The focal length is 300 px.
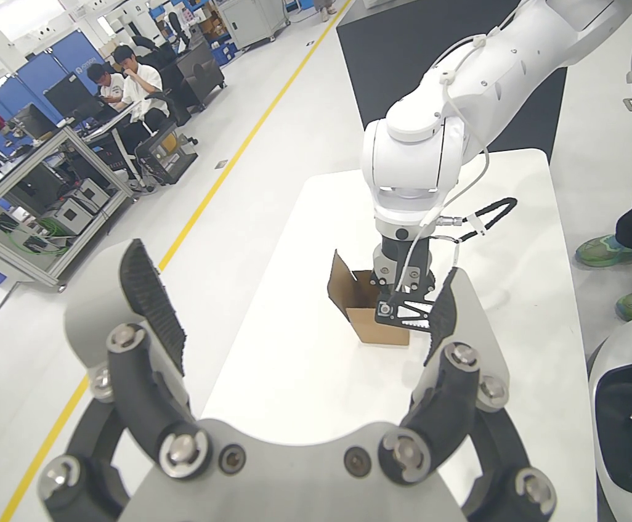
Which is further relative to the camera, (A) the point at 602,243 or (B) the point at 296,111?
(B) the point at 296,111

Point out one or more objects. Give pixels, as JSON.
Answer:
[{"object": "carton", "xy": [380, 327]}]

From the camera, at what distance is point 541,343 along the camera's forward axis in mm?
439

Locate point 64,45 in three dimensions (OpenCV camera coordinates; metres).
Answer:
(-4.625, -3.982, 4.682)

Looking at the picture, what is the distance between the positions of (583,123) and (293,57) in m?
3.81

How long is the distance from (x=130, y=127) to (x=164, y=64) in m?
1.62

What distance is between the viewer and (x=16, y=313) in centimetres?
257.9

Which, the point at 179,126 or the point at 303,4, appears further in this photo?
the point at 303,4

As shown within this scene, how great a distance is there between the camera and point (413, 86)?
1.15 meters

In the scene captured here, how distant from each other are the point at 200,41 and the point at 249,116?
2.18 metres

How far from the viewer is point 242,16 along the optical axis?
514.7 cm

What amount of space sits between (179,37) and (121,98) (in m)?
1.70

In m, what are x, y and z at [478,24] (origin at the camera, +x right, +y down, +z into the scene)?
(0.532, -0.768, 0.926)

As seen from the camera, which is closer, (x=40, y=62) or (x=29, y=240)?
(x=29, y=240)

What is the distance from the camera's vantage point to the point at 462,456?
0.39 meters

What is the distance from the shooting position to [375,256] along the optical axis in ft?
1.37

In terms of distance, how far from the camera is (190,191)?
2694mm

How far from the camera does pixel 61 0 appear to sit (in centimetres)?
487.5
